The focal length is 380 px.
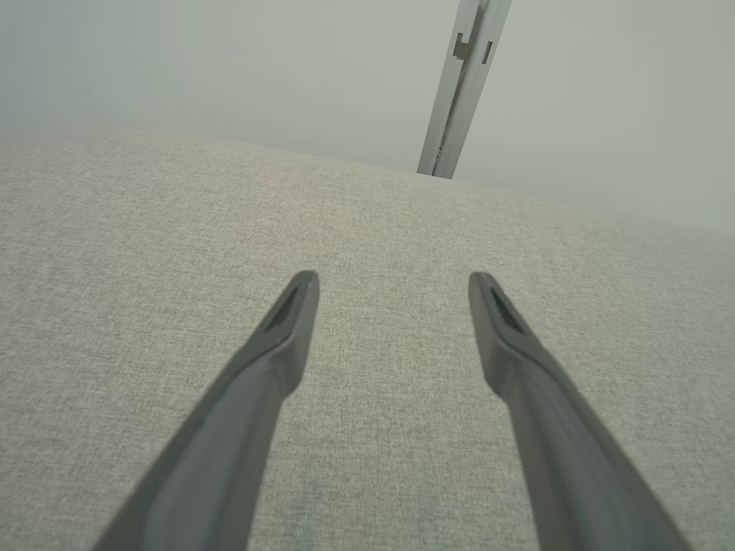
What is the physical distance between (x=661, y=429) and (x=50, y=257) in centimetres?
37.8

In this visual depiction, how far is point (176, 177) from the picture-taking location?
326 mm

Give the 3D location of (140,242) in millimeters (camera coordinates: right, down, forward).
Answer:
(-151, -22, 252)

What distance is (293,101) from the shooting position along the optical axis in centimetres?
65.1

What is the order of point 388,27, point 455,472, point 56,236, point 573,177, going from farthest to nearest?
point 573,177, point 388,27, point 56,236, point 455,472

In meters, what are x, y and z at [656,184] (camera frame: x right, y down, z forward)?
(0.624, -0.196, 0.762)

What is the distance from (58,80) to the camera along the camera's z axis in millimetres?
610

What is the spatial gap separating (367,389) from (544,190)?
72.0 cm

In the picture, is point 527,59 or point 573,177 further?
point 573,177

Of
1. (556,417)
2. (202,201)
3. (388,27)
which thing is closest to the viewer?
(556,417)

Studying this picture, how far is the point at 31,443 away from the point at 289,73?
62.4 centimetres

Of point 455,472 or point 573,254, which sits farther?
point 573,254

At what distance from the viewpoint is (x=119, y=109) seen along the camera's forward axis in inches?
25.44

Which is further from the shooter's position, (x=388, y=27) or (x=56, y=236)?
(x=388, y=27)

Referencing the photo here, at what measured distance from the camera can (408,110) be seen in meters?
0.665

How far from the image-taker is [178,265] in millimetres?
240

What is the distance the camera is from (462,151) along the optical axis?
71.7 centimetres

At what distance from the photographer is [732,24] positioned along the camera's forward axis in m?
0.574

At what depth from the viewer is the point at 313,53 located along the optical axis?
0.604 m

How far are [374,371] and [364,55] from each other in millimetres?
582

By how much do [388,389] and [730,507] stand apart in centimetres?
18.8

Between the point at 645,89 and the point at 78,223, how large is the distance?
0.867m

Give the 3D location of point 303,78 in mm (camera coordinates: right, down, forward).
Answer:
(-109, -337, 628)
